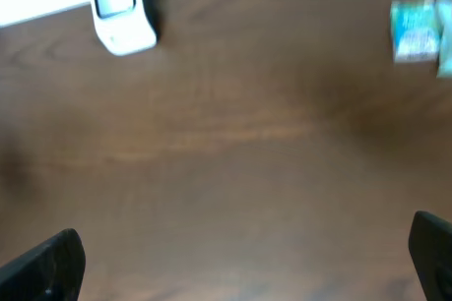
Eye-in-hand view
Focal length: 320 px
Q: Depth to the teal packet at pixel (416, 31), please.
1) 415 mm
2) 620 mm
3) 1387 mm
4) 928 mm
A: 1)
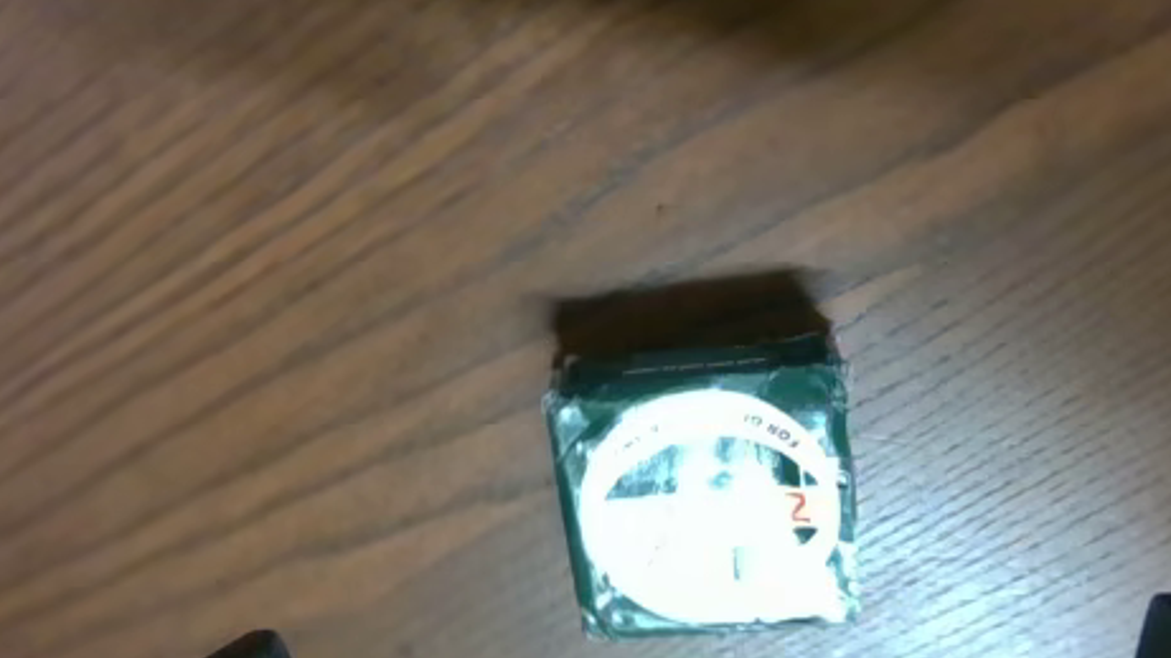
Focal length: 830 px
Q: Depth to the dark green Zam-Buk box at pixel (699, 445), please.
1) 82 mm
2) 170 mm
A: 2)
